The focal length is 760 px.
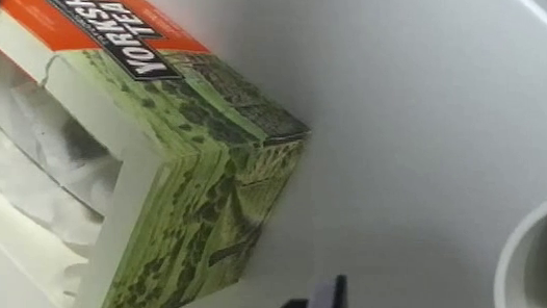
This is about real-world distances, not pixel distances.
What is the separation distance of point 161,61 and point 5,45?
79 millimetres

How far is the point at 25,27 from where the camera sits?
1.381 feet

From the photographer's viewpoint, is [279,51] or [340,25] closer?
[340,25]

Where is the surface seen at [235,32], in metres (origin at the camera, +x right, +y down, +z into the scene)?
(-0.022, -0.076, 0.499)

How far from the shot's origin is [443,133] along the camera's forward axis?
1.383 ft

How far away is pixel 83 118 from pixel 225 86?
0.320 ft

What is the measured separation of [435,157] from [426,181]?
0.051 feet

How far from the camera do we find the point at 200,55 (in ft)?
1.622

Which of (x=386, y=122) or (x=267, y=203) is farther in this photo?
(x=267, y=203)

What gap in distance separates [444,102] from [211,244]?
164 mm

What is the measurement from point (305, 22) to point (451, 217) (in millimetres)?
147

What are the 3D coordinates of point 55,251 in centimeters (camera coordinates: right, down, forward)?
(-12.9, 6.0, 48.6)

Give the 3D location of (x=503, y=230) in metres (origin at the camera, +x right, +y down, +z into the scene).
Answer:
(0.127, 0.042, 0.407)

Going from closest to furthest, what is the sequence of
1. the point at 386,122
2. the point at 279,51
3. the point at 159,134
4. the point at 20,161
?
the point at 159,134 < the point at 386,122 < the point at 279,51 < the point at 20,161

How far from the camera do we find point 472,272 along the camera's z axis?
16.62 inches

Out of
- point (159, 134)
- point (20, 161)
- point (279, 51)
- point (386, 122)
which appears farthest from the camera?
point (20, 161)

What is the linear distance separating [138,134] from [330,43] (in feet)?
0.445

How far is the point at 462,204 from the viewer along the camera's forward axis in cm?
42.0

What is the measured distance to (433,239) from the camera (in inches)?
17.11

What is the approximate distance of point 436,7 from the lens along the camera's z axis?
1.356 feet

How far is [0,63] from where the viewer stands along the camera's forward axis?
1.755 feet

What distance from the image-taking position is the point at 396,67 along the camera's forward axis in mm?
434

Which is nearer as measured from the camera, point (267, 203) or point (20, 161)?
point (267, 203)
